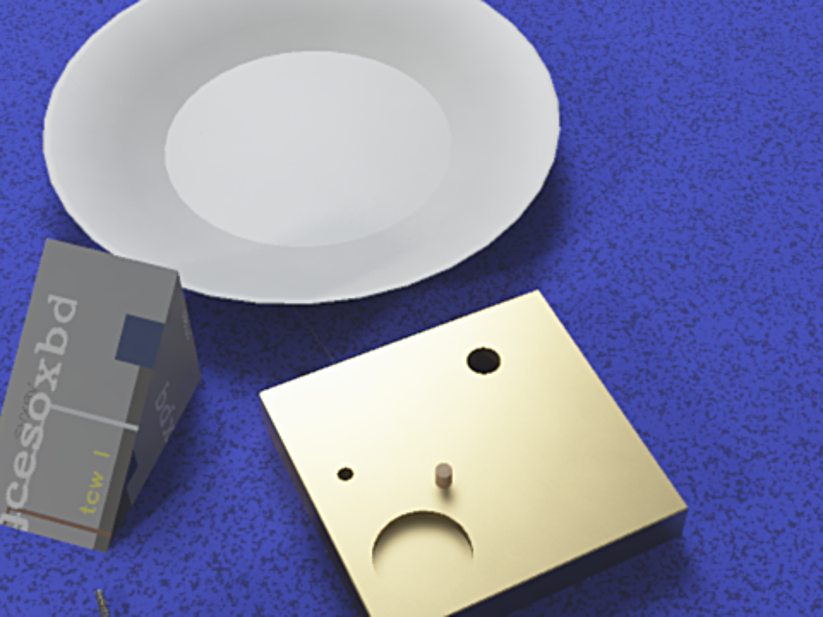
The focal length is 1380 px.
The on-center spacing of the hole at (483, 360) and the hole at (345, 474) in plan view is 6.9 cm.
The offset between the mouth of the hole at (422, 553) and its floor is 0.5 cm.
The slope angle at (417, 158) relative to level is 0 deg.
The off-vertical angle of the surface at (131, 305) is 52 deg.
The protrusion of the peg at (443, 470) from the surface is 0.7 cm.
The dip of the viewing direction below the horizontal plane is 50 deg.
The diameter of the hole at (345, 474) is 0.6 cm.
